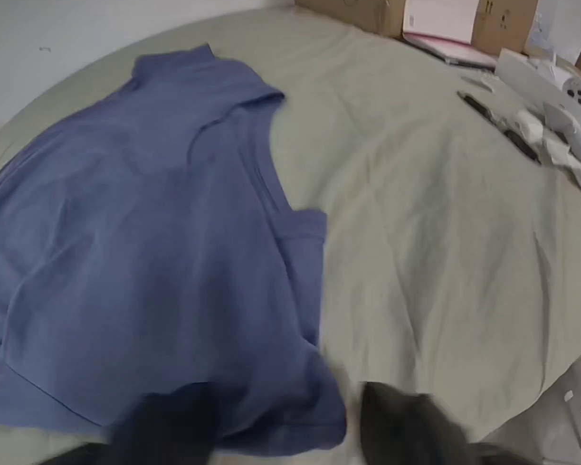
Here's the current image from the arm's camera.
Question: whats closer to the camera the point at (x=481, y=164) or the point at (x=341, y=243)
1) the point at (x=481, y=164)
2) the point at (x=341, y=243)
Answer: 2)

Question: What depth does the camera see the point at (x=213, y=60) at?
1) 18.4 cm
2) 78.7 cm
3) 162.8 cm
4) 38.1 cm
Answer: 4)

Question: what's the real distance the point at (x=317, y=447) to the point at (x=341, y=243)
1) 11.1 cm
2) 5.2 cm
Answer: 1)

Question: How far is it from the point at (x=213, y=60) over to the point at (x=351, y=259)?
1) 19.9 cm
2) 4.7 cm
3) 9.6 cm
4) 41.0 cm
Answer: 4)

Question: The point at (x=317, y=447) is how far from the camera?
1) 9.6 cm
2) 6.0 cm
Answer: 1)

